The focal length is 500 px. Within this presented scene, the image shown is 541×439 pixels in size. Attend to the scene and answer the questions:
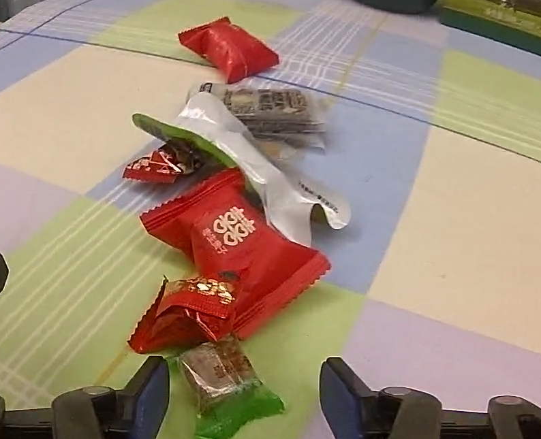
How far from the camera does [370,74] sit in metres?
0.386

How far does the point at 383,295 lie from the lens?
0.702 feet

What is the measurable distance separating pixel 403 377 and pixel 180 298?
0.088m

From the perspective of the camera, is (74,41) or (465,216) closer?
(465,216)

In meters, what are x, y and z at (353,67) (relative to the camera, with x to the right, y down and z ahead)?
(0.067, -0.121, 0.392)

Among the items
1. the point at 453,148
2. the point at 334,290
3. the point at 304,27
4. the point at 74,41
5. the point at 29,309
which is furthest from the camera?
the point at 304,27

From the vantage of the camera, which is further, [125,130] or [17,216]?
[125,130]

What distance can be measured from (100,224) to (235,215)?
7.5cm

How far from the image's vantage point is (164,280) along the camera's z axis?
0.678ft

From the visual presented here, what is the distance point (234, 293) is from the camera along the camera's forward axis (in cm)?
17.9

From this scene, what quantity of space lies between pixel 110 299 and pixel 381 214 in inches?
5.49

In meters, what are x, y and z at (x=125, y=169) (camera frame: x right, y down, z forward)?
(-0.073, -0.026, 0.251)

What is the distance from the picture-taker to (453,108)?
358 millimetres

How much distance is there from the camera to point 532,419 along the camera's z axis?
0.077 metres

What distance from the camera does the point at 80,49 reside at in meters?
0.400

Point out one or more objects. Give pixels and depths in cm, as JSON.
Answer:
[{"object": "small red packet", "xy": [191, 311], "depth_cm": 17.2}, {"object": "silver-green bag", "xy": [246, 158], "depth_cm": 23.9}, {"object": "small green-ended candy", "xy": [229, 390], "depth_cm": 15.7}, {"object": "large red packet", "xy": [238, 243], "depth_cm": 19.5}]

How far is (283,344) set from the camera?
19.0 centimetres

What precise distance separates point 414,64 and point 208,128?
239mm
